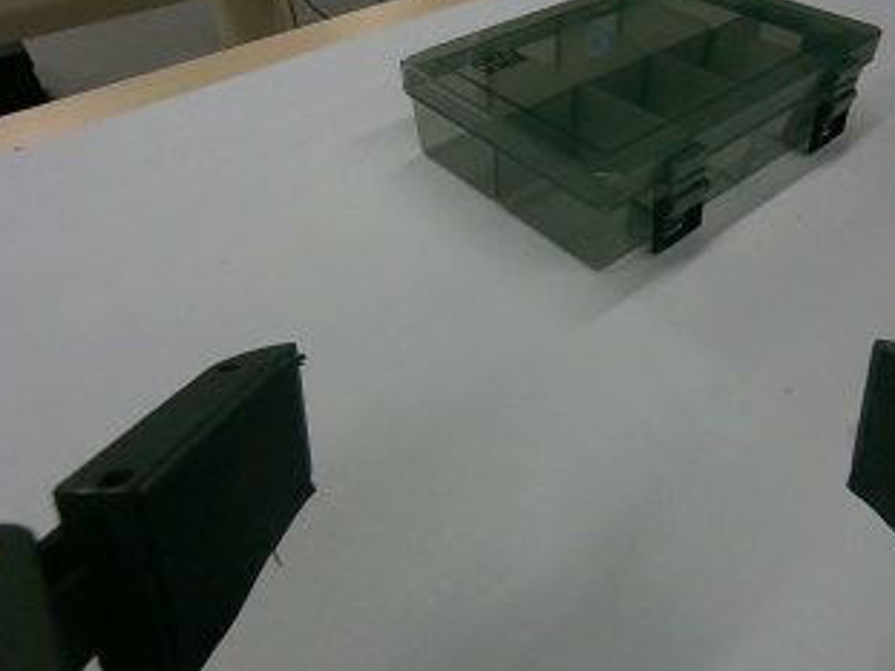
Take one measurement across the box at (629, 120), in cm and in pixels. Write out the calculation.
Physical span ≈ 21.1 cm
Edge pixels: (462, 176), (877, 38)
Span in pixels = √((877 - 462)² + (176 - 38)²) = 437 px
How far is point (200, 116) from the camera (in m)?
0.345
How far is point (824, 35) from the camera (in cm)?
31.0
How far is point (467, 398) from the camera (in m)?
0.209
